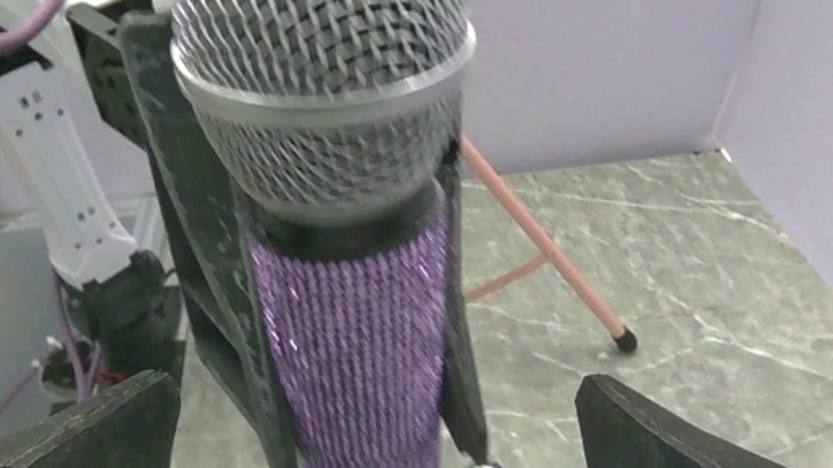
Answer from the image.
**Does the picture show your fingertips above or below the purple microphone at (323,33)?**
Below

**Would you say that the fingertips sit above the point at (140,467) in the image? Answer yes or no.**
Yes

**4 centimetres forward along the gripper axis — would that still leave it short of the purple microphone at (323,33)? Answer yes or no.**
No

